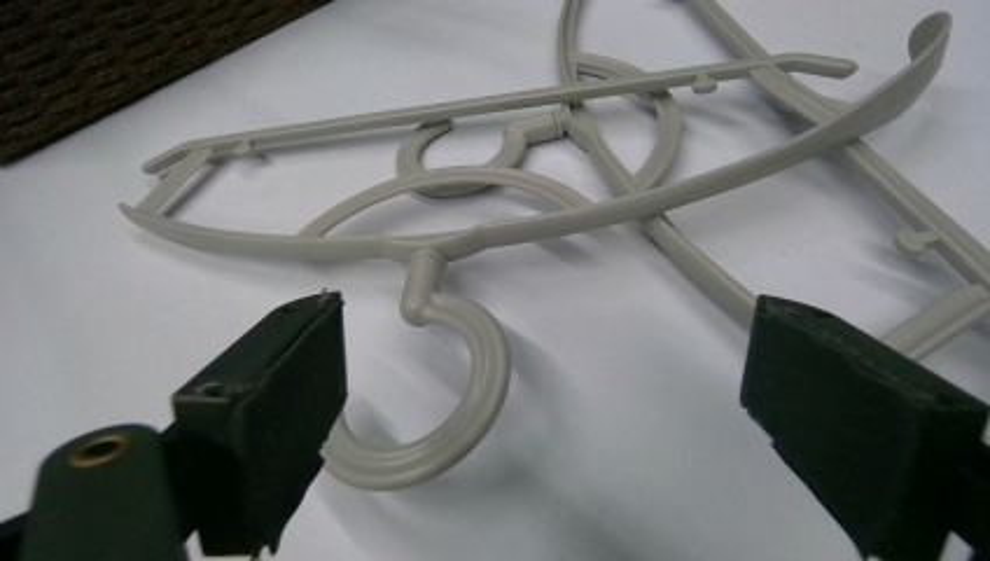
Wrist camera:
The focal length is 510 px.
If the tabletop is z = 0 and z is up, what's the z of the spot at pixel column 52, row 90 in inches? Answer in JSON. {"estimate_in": 1.2}
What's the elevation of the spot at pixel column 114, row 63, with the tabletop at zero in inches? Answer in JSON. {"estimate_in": 1.1}
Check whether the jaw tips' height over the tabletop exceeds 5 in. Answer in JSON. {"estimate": false}
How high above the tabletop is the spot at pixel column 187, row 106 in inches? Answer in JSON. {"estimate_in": 0.0}
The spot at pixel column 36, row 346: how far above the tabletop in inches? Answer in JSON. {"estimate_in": 0.0}
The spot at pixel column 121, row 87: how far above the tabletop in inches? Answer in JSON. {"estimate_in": 0.6}
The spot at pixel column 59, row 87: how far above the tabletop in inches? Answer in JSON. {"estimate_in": 1.2}
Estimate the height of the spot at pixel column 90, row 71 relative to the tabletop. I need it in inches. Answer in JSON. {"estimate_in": 1.2}
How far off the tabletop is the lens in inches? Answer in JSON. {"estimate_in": 6.1}
